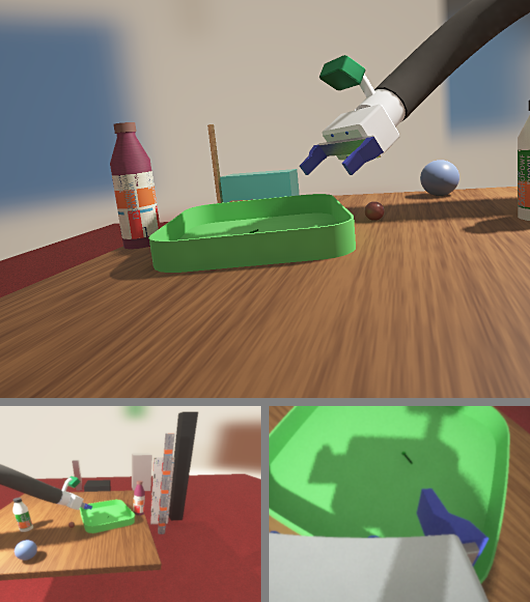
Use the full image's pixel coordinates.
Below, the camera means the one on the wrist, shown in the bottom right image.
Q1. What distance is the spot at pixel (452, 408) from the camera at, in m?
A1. 0.283 metres

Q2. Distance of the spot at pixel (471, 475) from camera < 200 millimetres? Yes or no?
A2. no

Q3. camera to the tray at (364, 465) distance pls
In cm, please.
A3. 22.7 centimetres

